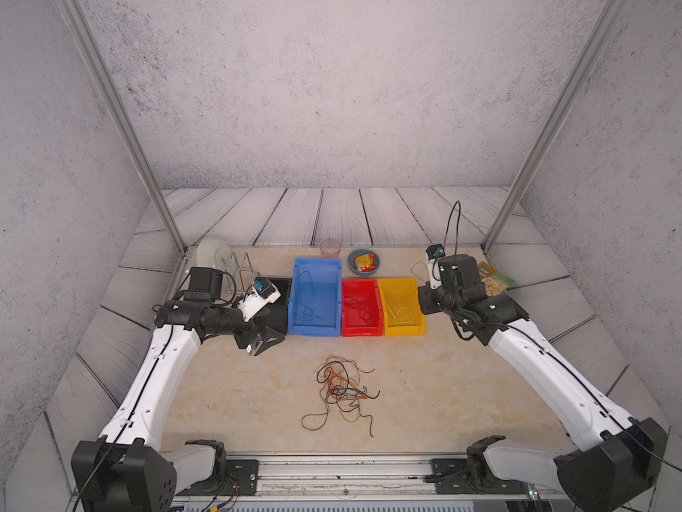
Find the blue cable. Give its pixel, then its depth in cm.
(312, 285), 110.9 cm
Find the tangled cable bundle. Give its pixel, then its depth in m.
(338, 377), 0.882 m
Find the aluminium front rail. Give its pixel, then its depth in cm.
(391, 478), 75.6 cm
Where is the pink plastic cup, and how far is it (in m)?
(332, 249), 1.153 m
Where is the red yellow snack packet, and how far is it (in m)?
(366, 263), 1.136 m
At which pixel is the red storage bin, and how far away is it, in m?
(361, 317), 1.031 m
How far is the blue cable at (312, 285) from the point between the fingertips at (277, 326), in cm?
37.3
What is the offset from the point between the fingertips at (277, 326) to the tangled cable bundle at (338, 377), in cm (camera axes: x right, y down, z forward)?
15.1, 16.1, 12.9
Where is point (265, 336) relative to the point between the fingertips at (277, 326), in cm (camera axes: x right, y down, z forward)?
-1.1, 0.4, -9.8
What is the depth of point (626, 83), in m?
0.704
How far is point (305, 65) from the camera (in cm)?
81.4
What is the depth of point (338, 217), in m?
1.165
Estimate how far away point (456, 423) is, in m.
0.826
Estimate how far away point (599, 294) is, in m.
0.784
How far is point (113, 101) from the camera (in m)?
0.844
